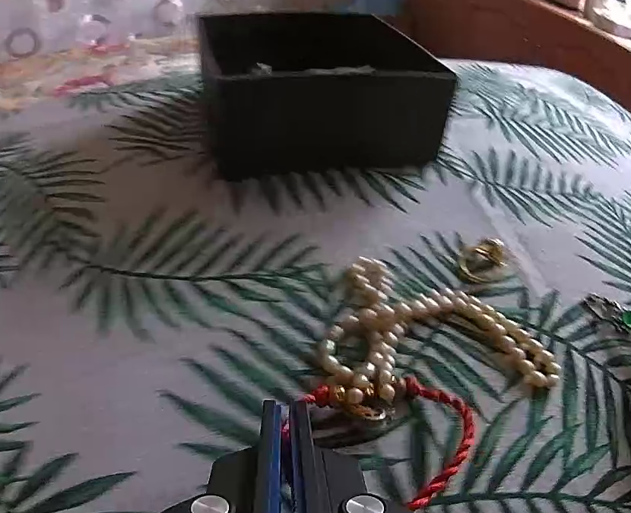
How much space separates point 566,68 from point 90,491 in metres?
1.601

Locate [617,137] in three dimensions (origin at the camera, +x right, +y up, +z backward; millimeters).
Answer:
(279, 116, -358)

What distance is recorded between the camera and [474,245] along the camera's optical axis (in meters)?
0.216

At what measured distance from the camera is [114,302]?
0.565 feet

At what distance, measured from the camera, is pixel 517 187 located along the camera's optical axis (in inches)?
10.24

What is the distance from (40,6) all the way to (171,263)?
199.8cm

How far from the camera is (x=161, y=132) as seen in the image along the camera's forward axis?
27.2 cm

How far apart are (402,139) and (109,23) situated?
78.11 inches

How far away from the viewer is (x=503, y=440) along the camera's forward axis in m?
0.143

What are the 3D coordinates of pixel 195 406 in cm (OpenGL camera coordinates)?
(-3.9, -4.9, -14.3)

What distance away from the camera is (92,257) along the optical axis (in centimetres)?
18.9

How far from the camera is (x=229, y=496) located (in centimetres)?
8.0

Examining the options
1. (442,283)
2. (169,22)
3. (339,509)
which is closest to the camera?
(339,509)

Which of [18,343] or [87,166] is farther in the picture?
[87,166]

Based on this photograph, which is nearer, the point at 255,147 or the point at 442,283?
the point at 442,283

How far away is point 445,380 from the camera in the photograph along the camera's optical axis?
0.522 ft

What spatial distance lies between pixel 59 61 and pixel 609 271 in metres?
1.418

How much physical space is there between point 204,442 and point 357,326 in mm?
70

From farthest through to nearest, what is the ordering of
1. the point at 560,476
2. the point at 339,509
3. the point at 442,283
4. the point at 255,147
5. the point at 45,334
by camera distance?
1. the point at 255,147
2. the point at 442,283
3. the point at 45,334
4. the point at 560,476
5. the point at 339,509

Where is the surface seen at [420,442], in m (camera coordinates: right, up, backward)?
(0.035, -0.060, -0.141)

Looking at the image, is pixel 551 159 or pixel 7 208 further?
pixel 551 159

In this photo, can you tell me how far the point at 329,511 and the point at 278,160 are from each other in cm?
18.7

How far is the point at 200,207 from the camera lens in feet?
0.720
